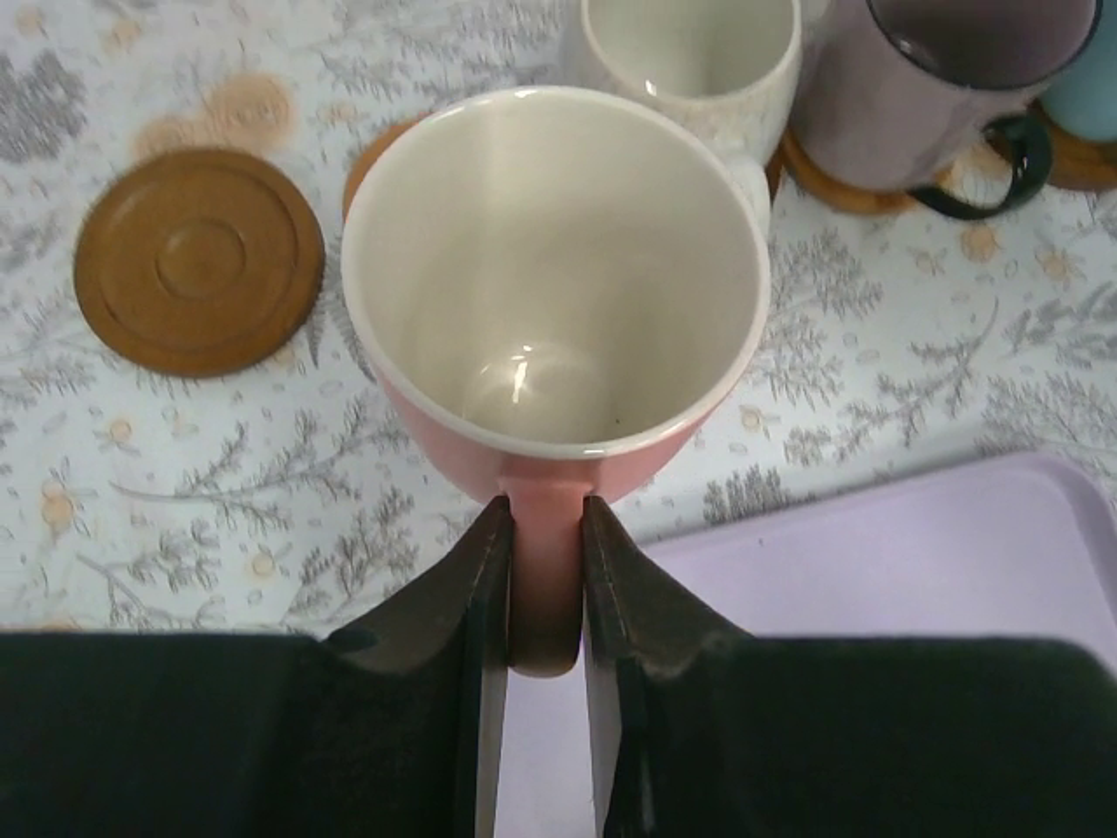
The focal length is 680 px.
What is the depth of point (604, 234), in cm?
17.2
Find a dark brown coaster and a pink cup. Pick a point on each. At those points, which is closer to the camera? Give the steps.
Dark brown coaster: pixel (199, 261), depth ≈ 30.5 cm
Pink cup: pixel (555, 278), depth ≈ 18.7 cm
Depths: 18.7 < 30.5
Closer to the camera: pink cup
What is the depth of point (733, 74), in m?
0.28
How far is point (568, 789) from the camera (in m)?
0.28
